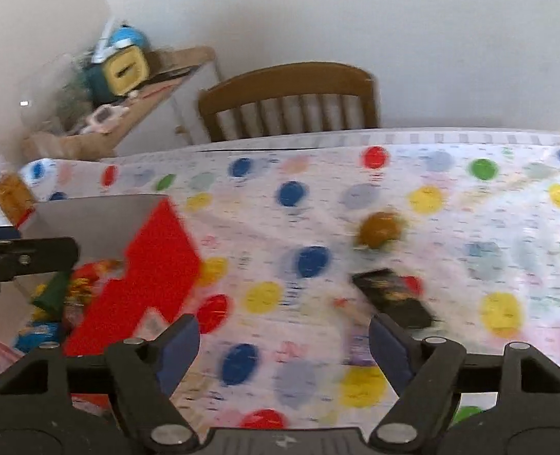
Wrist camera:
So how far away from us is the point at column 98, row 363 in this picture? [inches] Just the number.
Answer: 3.2
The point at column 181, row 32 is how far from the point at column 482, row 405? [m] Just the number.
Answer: 1.331
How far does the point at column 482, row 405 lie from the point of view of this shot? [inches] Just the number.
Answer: 8.9
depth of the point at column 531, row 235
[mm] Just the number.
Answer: 352
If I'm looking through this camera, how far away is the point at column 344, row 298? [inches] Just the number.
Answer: 14.4
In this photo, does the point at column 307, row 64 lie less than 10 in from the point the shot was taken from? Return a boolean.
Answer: False
